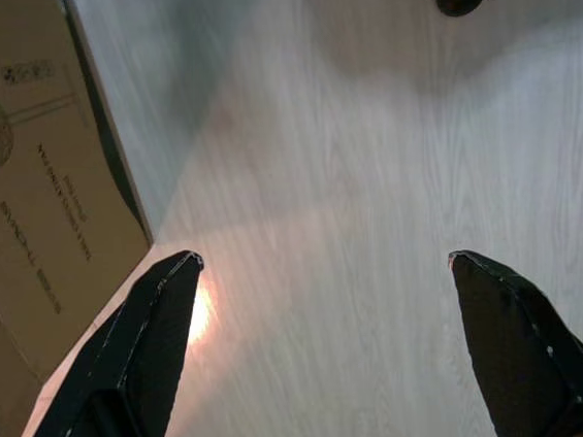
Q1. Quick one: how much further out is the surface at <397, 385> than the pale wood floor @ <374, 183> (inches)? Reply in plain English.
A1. The surface at <397, 385> is farther from the camera than the pale wood floor @ <374, 183> by 7.0 inches.

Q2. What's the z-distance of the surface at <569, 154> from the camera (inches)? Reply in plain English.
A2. The surface at <569, 154> appears at a camera distance of 23.0 inches.

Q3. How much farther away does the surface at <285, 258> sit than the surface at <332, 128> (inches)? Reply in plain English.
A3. In this image, the surface at <285, 258> is behind the surface at <332, 128> by roughly 4.5 inches.

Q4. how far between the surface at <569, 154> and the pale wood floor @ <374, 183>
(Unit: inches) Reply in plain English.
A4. Going straight from the surface at <569, 154> to the pale wood floor @ <374, 183> covers 10.8 inches.

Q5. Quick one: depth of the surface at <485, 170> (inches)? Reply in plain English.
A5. The surface at <485, 170> sits 24.2 inches from the camera.

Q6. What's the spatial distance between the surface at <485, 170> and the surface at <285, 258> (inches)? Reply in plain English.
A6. From the surface at <485, 170> to the surface at <285, 258> it is 13.7 inches.

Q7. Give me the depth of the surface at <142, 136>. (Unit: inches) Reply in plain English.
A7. From the viewpoint of this photo, the surface at <142, 136> is 25.8 inches away.

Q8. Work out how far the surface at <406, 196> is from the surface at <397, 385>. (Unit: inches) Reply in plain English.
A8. A straight line from the surface at <406, 196> to the surface at <397, 385> would be 16.1 inches long.

